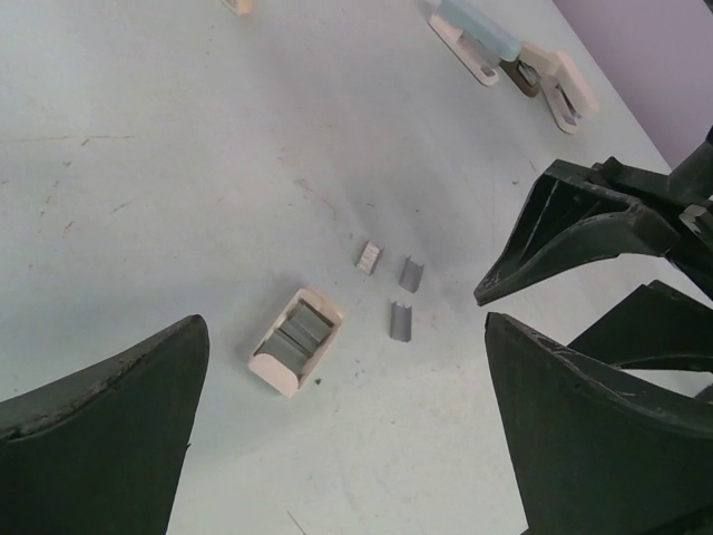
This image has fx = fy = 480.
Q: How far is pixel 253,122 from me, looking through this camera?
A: 34.9 centimeters
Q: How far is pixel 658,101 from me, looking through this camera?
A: 72.4 centimeters
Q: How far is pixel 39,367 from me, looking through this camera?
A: 21.7 centimeters
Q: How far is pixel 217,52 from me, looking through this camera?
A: 36.4 centimeters
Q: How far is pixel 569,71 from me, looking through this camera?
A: 57.1 centimeters
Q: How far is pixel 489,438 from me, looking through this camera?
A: 31.9 centimeters
